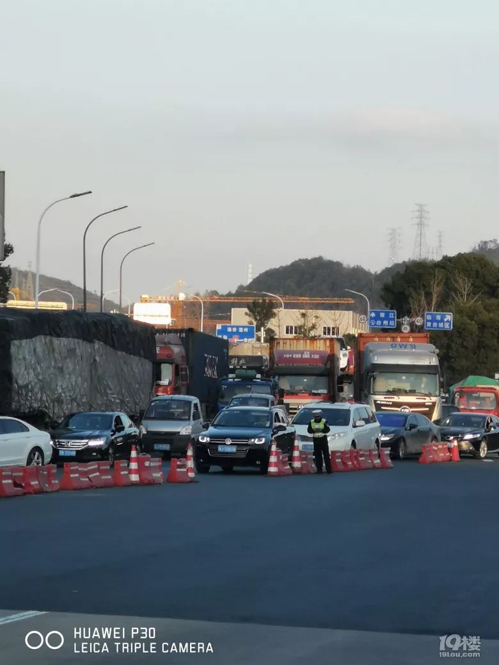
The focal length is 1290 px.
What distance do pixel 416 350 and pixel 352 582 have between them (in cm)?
3722

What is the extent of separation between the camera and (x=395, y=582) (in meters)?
11.8

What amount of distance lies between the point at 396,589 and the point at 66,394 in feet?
83.1

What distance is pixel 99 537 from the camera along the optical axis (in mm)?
15289

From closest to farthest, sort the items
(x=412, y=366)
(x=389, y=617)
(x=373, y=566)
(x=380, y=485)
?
(x=389, y=617)
(x=373, y=566)
(x=380, y=485)
(x=412, y=366)

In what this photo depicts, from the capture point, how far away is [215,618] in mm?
9648

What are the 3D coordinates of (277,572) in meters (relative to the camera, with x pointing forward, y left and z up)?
(12.32, -0.27, -2.30)

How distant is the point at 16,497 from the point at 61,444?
880 centimetres

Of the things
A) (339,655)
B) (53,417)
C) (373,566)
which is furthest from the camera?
(53,417)

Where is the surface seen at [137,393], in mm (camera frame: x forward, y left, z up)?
(42812, 3731, -2030)

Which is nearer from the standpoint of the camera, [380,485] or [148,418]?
[380,485]

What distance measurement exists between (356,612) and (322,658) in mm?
1876

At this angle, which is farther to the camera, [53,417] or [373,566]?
[53,417]

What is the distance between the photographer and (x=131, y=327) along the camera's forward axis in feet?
139

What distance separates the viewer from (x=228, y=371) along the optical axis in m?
58.7

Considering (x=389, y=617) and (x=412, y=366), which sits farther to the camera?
(x=412, y=366)

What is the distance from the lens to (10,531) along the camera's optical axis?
16.0m

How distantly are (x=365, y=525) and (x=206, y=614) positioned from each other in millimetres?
7855

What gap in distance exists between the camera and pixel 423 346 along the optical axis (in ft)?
161

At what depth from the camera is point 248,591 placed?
11.0m

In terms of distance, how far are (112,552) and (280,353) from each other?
1438 inches

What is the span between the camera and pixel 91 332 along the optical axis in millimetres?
38500

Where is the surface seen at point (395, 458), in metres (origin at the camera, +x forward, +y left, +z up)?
(39.09, -4.42, -3.83)
